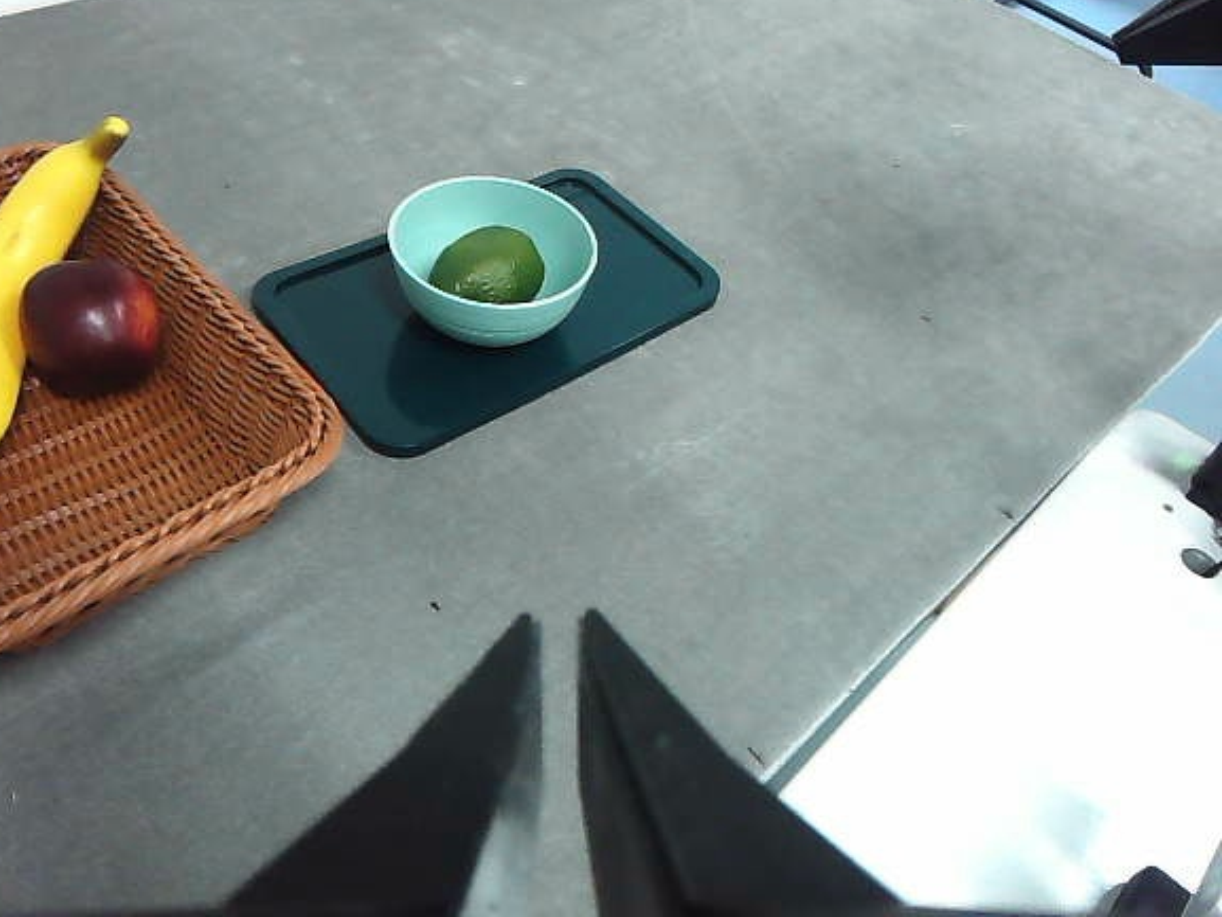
Query: Give your best guess for how wide the teal bowl at pixel (447, 208) is.
[A] 0.116 m
[B] 0.252 m
Result: A
Query: What's the depth of the dark tray at pixel (409, 386) in this frame?
[A] 3.986 m
[B] 0.539 m
[C] 2.046 m
[D] 1.050 m
Result: B
